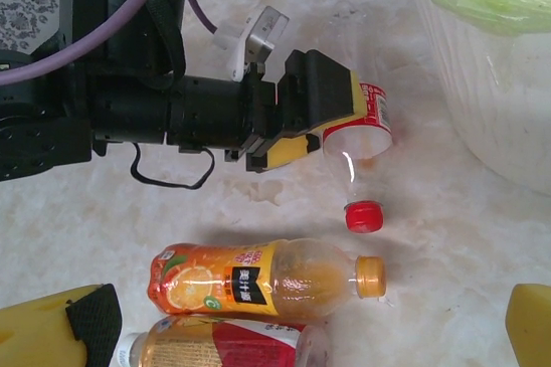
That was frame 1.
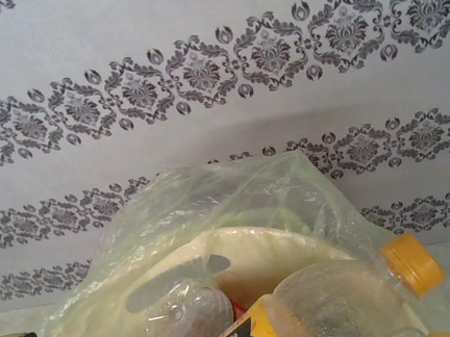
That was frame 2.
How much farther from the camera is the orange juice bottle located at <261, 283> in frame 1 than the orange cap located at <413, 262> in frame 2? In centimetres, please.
9.4cm.
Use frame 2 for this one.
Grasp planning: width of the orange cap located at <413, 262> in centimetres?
2.1cm.
